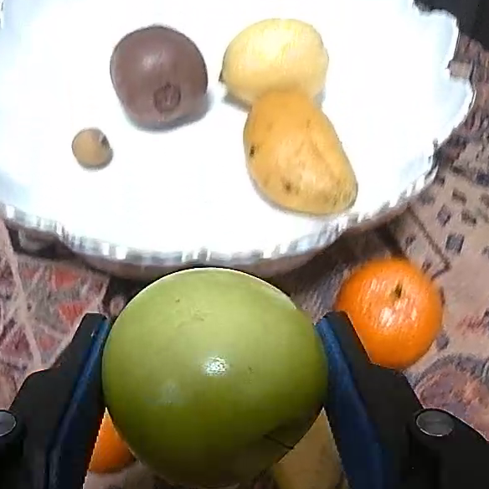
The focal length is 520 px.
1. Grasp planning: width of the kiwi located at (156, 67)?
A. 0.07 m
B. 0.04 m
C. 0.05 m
C. 0.05 m
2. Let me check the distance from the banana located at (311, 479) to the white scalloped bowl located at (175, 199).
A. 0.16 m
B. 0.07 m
A. 0.16 m
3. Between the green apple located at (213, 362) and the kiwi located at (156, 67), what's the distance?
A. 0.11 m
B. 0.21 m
B. 0.21 m
